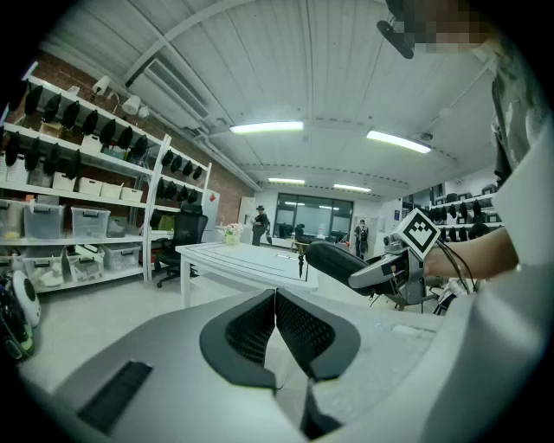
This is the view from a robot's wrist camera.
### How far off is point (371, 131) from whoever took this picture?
Its depth is about 1.44 m.

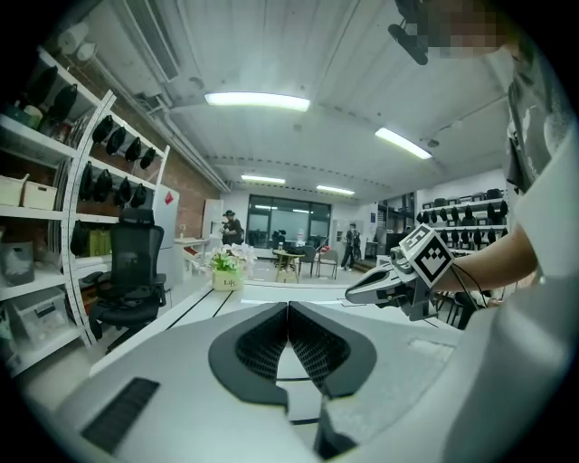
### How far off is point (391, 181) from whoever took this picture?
Its depth is about 3.53 m.

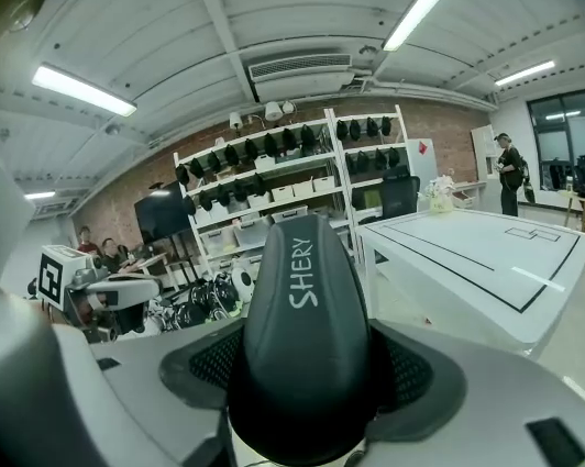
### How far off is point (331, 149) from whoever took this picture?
Its depth is about 2.26 m.

